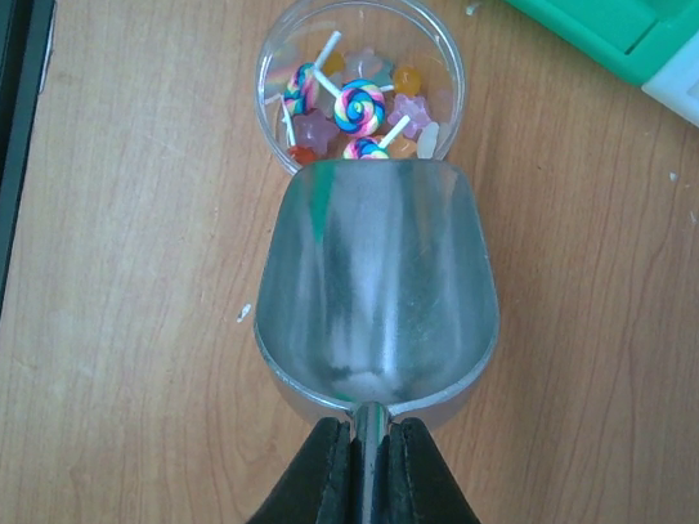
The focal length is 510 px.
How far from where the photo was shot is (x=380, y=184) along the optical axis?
139mm

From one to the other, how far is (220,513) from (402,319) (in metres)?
0.193

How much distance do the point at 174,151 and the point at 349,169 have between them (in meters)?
0.142

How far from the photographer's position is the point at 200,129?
0.830 ft

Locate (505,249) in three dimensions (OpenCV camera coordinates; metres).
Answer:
(0.080, -0.007, 0.256)

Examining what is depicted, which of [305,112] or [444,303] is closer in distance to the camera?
[444,303]

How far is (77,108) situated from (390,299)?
0.214 metres

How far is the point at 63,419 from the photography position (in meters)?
0.249

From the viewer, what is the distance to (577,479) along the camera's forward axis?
25.5 cm

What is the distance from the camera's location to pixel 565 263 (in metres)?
0.257

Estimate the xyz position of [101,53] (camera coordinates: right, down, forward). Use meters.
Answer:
(-0.122, -0.103, 0.252)

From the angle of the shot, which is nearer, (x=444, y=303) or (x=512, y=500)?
(x=444, y=303)

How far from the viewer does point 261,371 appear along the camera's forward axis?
251 millimetres

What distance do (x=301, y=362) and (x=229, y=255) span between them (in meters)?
0.157

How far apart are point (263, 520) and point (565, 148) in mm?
252

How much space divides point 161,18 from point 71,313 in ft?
0.500

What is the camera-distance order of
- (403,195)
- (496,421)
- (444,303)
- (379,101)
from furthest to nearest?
(496,421)
(379,101)
(403,195)
(444,303)

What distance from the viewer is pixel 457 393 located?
104 millimetres

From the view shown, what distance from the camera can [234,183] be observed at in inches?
9.96

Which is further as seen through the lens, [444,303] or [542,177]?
[542,177]

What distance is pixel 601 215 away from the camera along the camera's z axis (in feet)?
0.846

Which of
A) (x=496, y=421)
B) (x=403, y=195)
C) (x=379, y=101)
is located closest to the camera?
(x=403, y=195)

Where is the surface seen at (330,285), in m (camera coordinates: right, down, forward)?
(-0.004, 0.005, 0.119)
